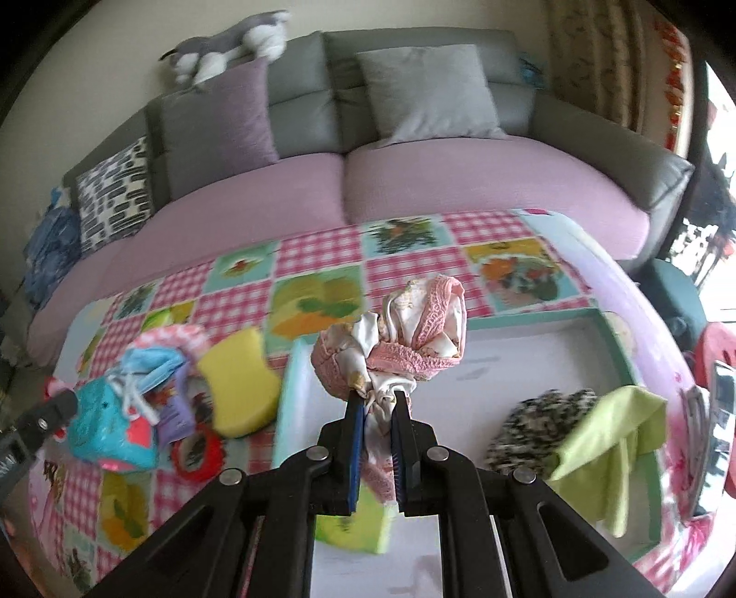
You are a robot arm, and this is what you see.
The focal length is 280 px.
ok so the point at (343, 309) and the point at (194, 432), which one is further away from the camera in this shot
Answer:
the point at (343, 309)
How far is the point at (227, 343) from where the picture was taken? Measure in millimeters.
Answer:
253 millimeters
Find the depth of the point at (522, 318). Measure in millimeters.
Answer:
226 millimeters
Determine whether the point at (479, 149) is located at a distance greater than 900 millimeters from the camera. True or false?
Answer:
false
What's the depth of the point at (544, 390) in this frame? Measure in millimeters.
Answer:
204 millimeters
